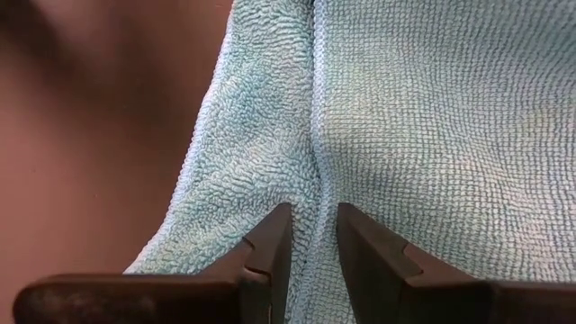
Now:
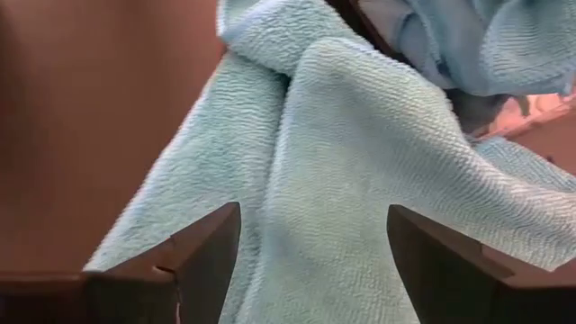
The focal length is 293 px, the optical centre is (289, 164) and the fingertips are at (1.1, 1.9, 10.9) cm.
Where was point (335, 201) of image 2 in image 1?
[398, 103]
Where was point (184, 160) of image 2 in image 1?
[226, 101]
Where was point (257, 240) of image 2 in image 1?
[315, 167]
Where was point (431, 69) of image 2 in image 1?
out of view
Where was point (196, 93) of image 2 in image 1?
[222, 32]
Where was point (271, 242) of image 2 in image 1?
[329, 165]
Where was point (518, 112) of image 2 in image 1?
out of view
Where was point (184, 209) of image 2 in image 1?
[239, 152]
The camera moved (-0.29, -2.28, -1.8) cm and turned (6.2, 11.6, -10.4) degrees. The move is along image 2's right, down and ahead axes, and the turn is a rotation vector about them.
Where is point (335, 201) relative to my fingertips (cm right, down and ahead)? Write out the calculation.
In image 1: (398, 103)
Lens distortion: small
With the camera's turn undone = (398, 103) rotated by (-6.2, -11.6, 10.4) degrees = (339, 152)
Parallax in y = 152 - 201 = -49 px
Pixels from centre = 152 - 164 = -12 px
Depth = (focal length · move down - pixels from centre · move ahead) / parallax = (293 · (-2.28) - (-12) · (-1.8)) / (-49) = (-668.04 - 21.6) / (-49) = -689.64 / (-49) = 14.1 cm
Right of the camera = (x - centre x) · depth / focal length = (335 - 289) · 14.1 / 293 = 2.2 cm
Down from the camera = (y - centre y) · depth / focal length = (201 - 164) · 14.1 / 293 = 1.8 cm
From the fingertips = (right, down, depth) - fingertips = (2.2, 1.8, 14.1) - (1.1, 1.9, 10.9) = (1.1, -0.1, 3.2) cm
Would the fingertips close on that exact spot? no
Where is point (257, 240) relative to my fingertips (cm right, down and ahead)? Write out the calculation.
In image 1: (315, 167)
Lens distortion: small
With the camera's turn undone = (315, 167) rotated by (-6.2, -11.6, 10.4) degrees = (252, 198)
Parallax in y = 198 - 240 = -42 px
Pixels from centre = 198 - 164 = 34 px
Depth = (focal length · move down - pixels from centre · move ahead) / parallax = (293 · (-2.28) - 34 · (-1.8)) / (-42) = (-668.04 - (-61.2)) / (-42) = -606.84 / (-42) = 14.4 cm
Right of the camera = (x - centre x) · depth / focal length = (257 - 289) · 14.4 / 293 = -1.6 cm
Down from the camera = (y - centre y) · depth / focal length = (240 - 164) · 14.4 / 293 = 3.7 cm
From the fingertips = (right, down, depth) - fingertips = (-1.6, 3.7, 14.4) - (1.1, 1.9, 10.9) = (-2.7, 1.8, 3.5) cm
Would the fingertips close on that exact spot? no
